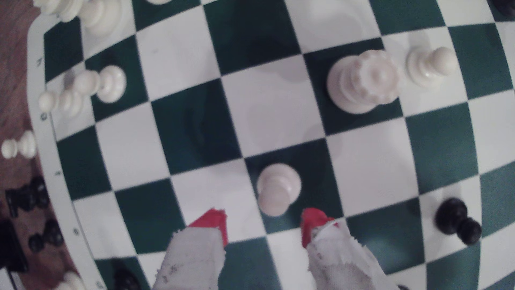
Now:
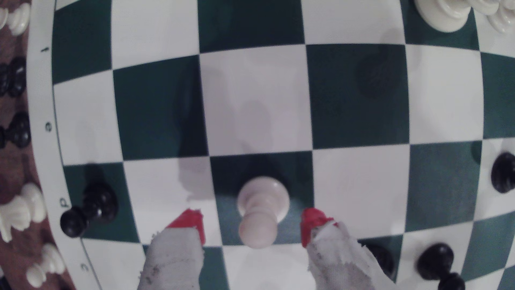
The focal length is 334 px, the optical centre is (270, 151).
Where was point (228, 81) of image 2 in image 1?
[195, 194]
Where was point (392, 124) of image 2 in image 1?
[325, 205]
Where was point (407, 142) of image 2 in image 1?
[341, 216]
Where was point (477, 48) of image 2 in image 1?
[401, 115]
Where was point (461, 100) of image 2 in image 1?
[388, 169]
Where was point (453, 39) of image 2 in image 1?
[372, 116]
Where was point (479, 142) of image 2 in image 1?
[415, 198]
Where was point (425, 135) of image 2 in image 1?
[357, 207]
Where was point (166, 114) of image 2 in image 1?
[158, 221]
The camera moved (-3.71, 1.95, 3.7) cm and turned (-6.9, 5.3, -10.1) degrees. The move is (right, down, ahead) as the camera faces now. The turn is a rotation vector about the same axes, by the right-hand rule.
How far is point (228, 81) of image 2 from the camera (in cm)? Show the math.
In image 1: (195, 194)
Lens distortion: small
Corrected for the turn = (195, 194) rotated by (6.9, -5.3, 10.1) degrees = (159, 137)
Parallax in x = 159 - 228 = -69 px
Pixels from centre = 159 - 270 = -111 px
Depth = (focal length × move right - pixels from centre × move ahead) / parallax = (334 × (-3.71) - (-111) × 3.7) / (-69) = (-1239.14 - (-410.7)) / (-69) = -828.44 / (-69) = 12.0 cm
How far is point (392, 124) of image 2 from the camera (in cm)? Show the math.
In image 1: (325, 205)
Lens distortion: too large to triangulate
Estimated depth ≈ 11.5 cm
